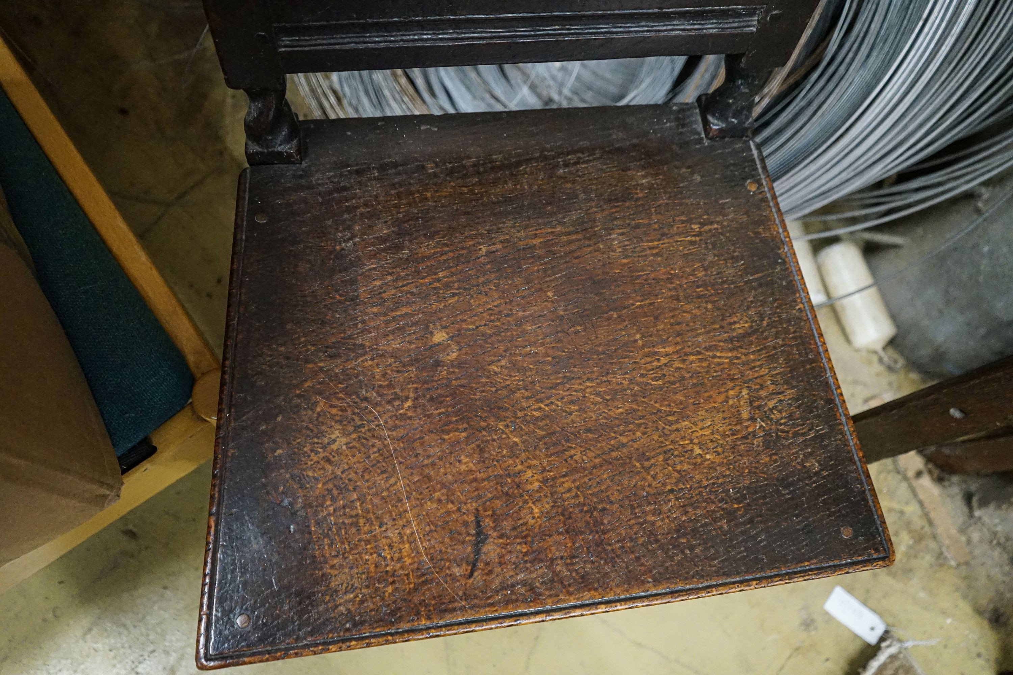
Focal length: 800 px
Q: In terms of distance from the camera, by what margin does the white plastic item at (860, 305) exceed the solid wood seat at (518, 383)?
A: 40.4 centimeters
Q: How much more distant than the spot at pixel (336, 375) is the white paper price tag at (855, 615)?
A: 34.4 centimeters
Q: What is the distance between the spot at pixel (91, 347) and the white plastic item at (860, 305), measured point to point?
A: 84.0 centimeters
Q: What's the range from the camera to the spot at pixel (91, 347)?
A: 61.4 centimeters
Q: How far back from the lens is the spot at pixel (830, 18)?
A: 74.6 centimeters
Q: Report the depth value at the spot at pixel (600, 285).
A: 60.5 centimeters
